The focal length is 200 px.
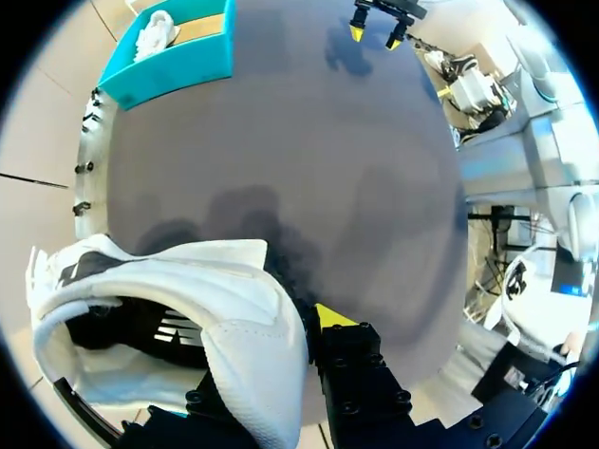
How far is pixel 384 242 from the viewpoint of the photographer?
413 mm

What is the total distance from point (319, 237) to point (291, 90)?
32.9 centimetres

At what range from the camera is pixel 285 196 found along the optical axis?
14.79 inches

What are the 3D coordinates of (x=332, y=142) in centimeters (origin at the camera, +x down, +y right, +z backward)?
(-17.0, 6.9, -39.1)

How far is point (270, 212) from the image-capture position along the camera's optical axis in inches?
14.61

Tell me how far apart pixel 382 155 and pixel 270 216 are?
285 millimetres

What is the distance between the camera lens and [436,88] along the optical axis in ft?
4.577

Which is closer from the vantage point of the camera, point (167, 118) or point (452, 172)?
point (167, 118)

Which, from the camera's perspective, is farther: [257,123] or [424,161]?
[424,161]

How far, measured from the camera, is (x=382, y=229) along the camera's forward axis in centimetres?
41.1

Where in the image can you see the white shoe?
(235, 310)

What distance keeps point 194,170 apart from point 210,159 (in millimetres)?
38

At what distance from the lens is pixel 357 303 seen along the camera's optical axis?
1.326ft

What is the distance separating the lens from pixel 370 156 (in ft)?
1.333

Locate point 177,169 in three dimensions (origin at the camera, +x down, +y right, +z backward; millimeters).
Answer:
(-111, -243, -338)

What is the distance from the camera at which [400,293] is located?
1.390 ft

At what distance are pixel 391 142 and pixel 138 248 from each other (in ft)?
2.034

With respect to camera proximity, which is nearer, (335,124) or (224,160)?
(224,160)
